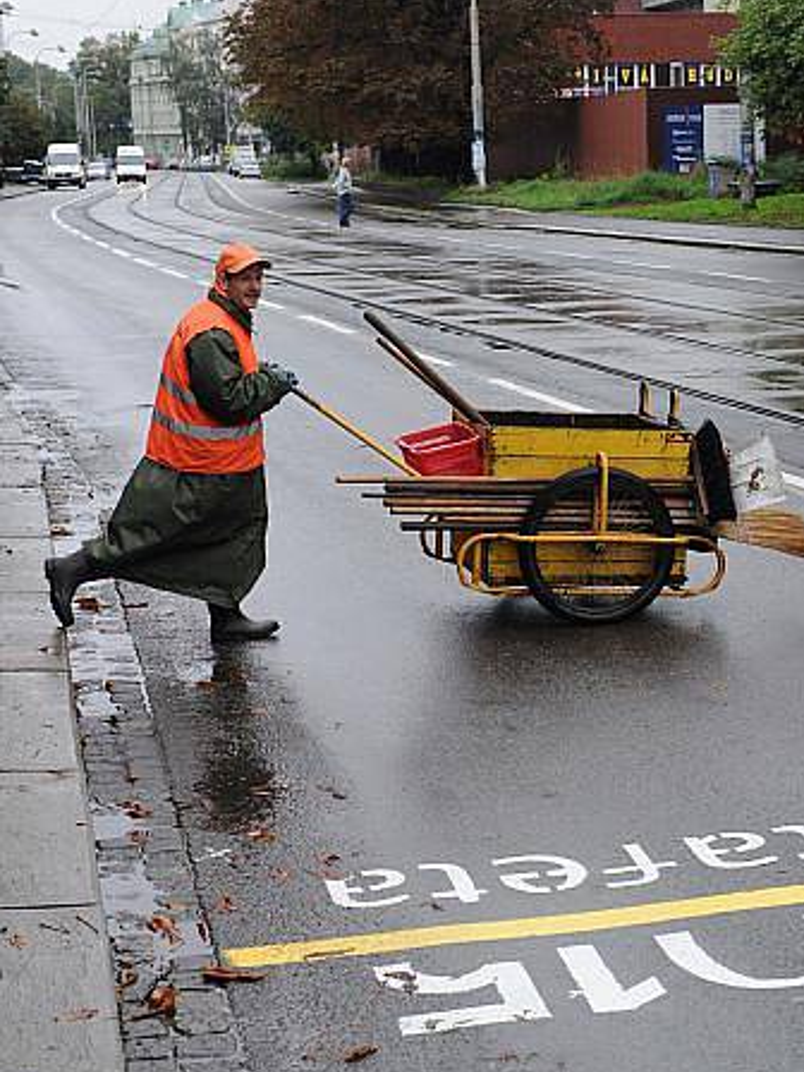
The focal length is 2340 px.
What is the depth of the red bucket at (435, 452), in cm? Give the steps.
Edge pixels: (398, 446), (485, 444)
True span ≈ 35.9 cm
Span in the image = √((485 - 398)² + (446 - 444)²) = 87 px
Distance = focal length · true span / span in the image = 2340 · 35.9 / 87 = 965.6 cm
